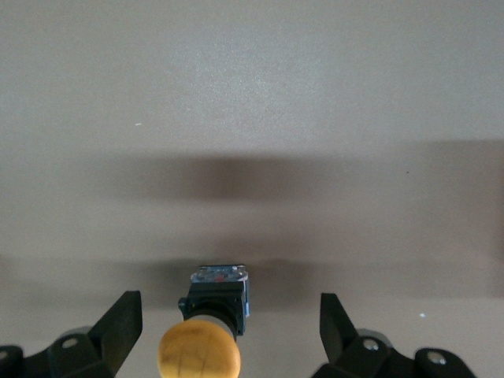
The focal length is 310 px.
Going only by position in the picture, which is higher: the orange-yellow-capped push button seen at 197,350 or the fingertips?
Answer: the fingertips
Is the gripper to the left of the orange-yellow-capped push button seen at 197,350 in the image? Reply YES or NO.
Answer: NO
